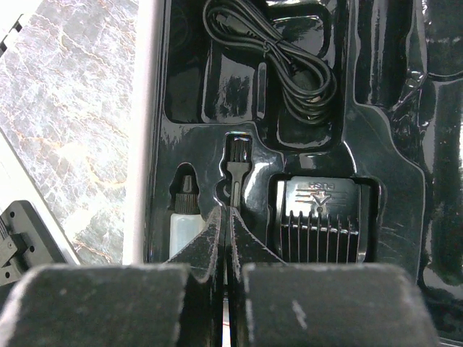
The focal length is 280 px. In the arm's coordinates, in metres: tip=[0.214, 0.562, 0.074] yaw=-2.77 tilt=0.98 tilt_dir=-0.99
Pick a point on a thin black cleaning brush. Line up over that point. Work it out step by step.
Thin black cleaning brush: at (239, 165)
Spot straight below the gripper: (230, 213)
Error right in the image ≈ 0.006 m
Error up in the image ≈ 0.026 m
Image right, in the arm's axes = (cos(yaw), sin(yaw)) = (cos(-2.77), sin(-2.77)) = (-0.932, -0.363)
Image up, in the arm's axes = (-sin(yaw), cos(yaw)) = (0.363, -0.932)
Move = error right × image right + error up × image up = 0.006 × (-0.932, -0.363) + 0.026 × (0.363, -0.932) = (0.004, -0.026) m
New position = tip + move = (0.214, 0.562) + (0.004, -0.026) = (0.218, 0.536) m
Distance to move = √(0.004² + (-0.026)²) = 0.026 m
Lined up already (within 0.02 m)? 0.026 ≥ 0.02, so no
